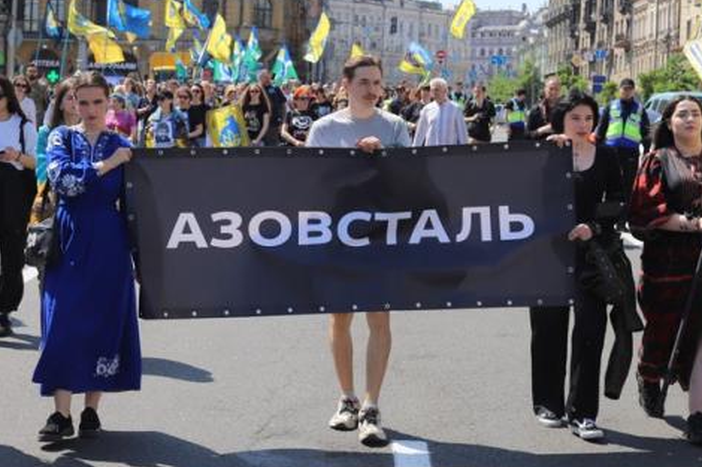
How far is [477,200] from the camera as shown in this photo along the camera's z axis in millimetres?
8262

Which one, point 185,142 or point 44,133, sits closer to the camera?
point 44,133

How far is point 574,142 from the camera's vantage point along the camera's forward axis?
820 centimetres

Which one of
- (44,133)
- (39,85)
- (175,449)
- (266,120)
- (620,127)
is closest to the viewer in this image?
(175,449)

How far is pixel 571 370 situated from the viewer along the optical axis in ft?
26.3

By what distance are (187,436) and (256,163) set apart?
1.44 meters

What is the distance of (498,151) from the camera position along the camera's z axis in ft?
27.0

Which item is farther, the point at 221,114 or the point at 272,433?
the point at 221,114

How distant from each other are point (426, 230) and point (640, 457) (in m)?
1.57

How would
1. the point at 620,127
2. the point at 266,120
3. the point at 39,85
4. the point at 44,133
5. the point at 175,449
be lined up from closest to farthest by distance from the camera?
the point at 175,449 < the point at 44,133 < the point at 620,127 < the point at 266,120 < the point at 39,85

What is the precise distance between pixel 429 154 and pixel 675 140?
49.0 inches

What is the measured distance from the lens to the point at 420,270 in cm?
822

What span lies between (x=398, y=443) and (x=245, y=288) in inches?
44.4

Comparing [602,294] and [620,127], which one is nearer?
[602,294]

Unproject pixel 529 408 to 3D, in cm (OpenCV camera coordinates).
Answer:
(98, 96, 879)

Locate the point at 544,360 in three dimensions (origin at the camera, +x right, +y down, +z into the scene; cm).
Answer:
(100, 65, 828)

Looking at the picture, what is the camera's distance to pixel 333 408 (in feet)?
28.3

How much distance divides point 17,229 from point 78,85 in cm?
384

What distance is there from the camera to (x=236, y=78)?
48.2 m

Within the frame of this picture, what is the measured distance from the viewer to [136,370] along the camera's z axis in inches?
302

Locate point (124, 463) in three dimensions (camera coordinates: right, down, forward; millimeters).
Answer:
(-1032, 1049, 7213)

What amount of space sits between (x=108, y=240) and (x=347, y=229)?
1.30 m

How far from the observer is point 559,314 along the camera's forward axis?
26.7ft
